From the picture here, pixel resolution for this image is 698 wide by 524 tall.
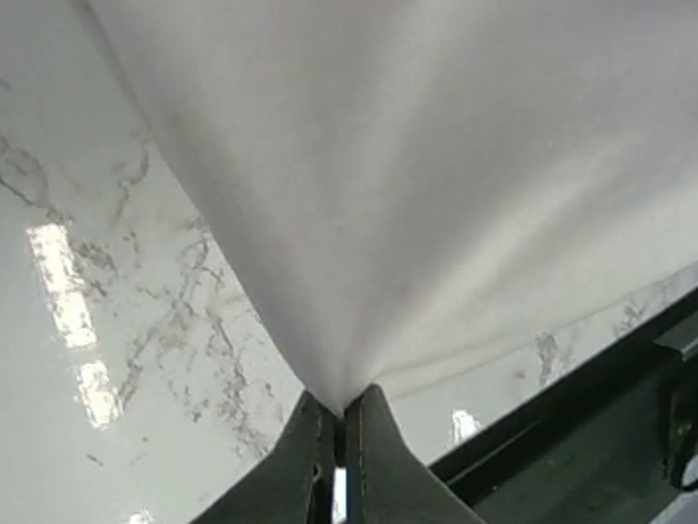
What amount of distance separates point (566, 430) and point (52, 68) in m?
0.316

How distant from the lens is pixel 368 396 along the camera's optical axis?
5.13 inches

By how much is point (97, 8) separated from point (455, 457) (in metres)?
0.245

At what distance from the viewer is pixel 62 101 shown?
205 mm

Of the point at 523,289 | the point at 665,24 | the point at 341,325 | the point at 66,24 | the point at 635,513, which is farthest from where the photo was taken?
the point at 635,513

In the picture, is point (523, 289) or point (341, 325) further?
point (523, 289)

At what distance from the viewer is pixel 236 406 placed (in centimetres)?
26.4

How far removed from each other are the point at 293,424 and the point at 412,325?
0.036 metres

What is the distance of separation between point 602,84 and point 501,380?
0.190 meters

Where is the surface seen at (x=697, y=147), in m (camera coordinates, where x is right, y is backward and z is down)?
(0.092, -0.207, -0.030)

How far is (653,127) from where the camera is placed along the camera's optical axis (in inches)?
7.90

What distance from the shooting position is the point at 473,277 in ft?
0.512

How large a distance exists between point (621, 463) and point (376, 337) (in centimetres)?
36.9

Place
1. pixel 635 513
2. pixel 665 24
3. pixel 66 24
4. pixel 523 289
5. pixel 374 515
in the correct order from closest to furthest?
pixel 374 515 → pixel 523 289 → pixel 66 24 → pixel 665 24 → pixel 635 513

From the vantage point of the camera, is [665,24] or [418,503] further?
[665,24]

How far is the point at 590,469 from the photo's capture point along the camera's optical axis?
43.0 cm

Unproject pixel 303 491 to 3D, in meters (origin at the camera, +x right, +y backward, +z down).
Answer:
(-0.005, -0.089, 0.027)

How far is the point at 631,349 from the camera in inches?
17.41

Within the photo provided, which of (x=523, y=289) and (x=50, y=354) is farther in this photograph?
(x=50, y=354)

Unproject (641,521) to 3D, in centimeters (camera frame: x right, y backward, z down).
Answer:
(18.9, -49.1, 16.7)

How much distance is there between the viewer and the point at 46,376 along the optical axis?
0.217 meters

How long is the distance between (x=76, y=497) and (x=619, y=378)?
1.037ft

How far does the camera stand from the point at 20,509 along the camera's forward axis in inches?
8.68
